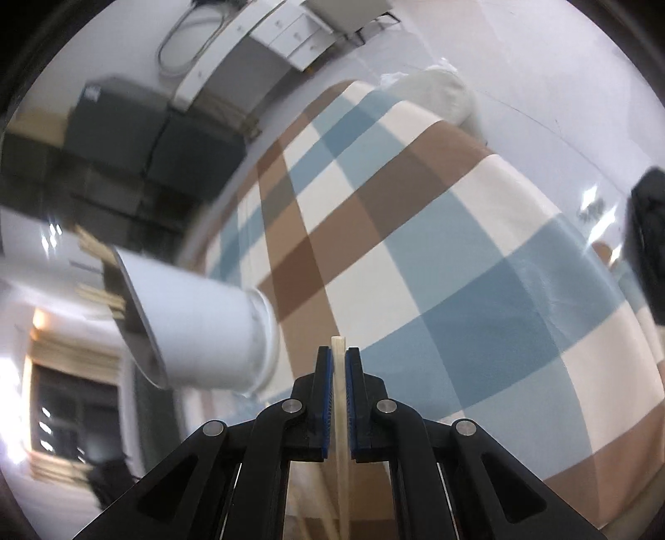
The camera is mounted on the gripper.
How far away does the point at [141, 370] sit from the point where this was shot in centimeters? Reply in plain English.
Depth: 18.8 cm.

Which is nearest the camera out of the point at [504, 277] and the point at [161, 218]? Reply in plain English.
the point at [504, 277]

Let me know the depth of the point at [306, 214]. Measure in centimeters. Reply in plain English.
Close to 24.2 cm.

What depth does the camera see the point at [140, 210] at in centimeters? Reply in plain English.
The camera is 151.9 cm from the point at [140, 210].

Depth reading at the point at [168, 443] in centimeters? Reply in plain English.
It's about 59.3 cm away.

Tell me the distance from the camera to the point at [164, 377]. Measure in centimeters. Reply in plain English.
It's roughly 16.7 cm from the lens.

